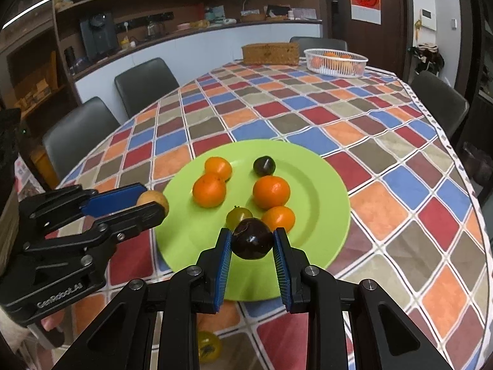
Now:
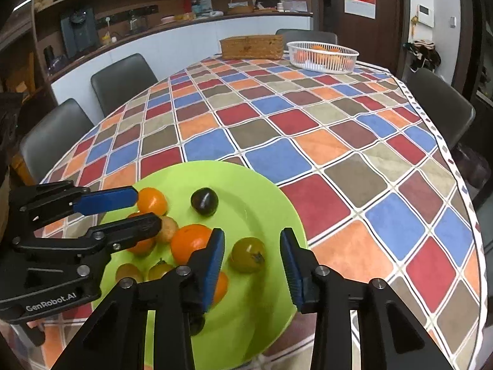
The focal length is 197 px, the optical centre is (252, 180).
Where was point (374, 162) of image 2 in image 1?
[385, 144]
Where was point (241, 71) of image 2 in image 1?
[265, 75]
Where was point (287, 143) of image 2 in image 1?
[318, 130]
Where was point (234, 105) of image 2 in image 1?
[267, 102]
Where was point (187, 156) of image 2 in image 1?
[236, 140]
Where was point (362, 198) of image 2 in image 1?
[379, 167]
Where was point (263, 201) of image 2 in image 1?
[310, 165]
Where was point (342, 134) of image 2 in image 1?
[359, 125]
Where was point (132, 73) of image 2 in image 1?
[154, 75]
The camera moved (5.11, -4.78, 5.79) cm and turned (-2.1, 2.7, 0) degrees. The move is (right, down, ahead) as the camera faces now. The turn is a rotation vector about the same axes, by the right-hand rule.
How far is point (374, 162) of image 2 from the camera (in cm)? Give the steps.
In image 1: (385, 144)
Lens distortion: too large to triangulate
Depth by eye ~ 23.6 cm
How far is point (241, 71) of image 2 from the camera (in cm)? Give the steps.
In image 1: (265, 75)
Lens distortion: too large to triangulate
Depth by eye ~ 55.3 cm
